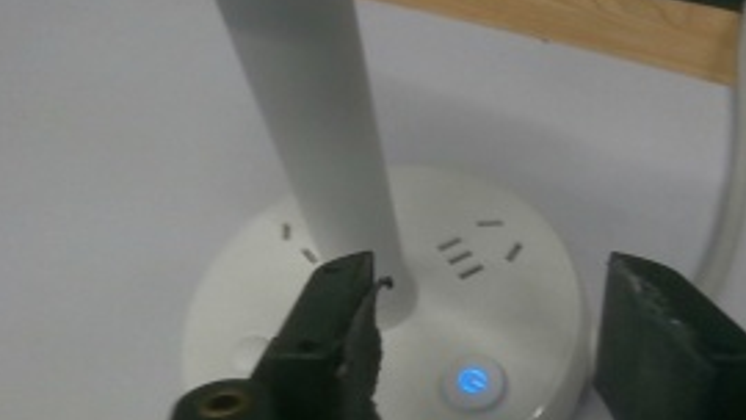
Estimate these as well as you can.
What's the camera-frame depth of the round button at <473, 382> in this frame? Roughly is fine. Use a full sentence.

Seen from the camera, the round button at <473, 382> lies at a depth of 6 in.

